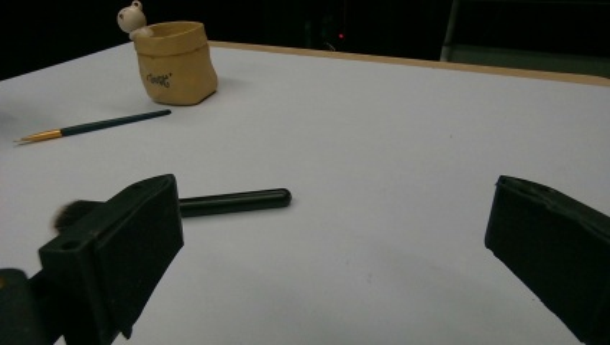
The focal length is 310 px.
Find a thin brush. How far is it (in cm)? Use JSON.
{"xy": [94, 127], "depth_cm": 32.4}
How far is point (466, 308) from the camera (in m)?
0.142
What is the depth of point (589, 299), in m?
0.063
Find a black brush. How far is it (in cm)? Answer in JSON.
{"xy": [229, 201], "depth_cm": 20.1}
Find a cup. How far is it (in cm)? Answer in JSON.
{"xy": [174, 61], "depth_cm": 32.5}
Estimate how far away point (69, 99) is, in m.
0.401
